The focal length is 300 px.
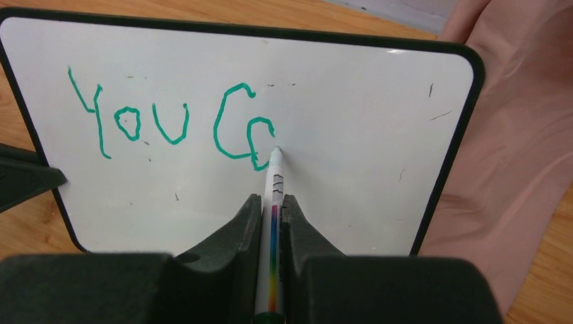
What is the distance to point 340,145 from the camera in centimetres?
19.2

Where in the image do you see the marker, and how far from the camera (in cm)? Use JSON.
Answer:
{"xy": [275, 178], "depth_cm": 16.2}

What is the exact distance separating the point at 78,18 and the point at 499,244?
0.383m

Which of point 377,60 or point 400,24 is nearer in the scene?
point 377,60

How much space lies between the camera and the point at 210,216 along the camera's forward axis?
0.234 m

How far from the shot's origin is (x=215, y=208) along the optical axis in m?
0.230

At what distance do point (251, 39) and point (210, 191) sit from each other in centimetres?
11.1

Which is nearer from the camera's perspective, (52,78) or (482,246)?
(52,78)

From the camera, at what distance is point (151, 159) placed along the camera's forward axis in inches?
8.60

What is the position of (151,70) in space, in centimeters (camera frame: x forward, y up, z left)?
(18.7, 5.7, 8.4)

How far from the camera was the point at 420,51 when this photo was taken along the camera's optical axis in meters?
0.169

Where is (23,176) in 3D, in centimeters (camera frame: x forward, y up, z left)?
(22.6, -1.1, 19.8)

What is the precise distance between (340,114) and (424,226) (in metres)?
0.099

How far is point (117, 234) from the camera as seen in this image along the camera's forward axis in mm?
258

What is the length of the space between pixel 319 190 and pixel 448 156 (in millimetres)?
86

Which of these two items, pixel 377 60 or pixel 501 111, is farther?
pixel 501 111

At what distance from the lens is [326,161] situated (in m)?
0.198

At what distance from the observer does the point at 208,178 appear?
8.61 inches
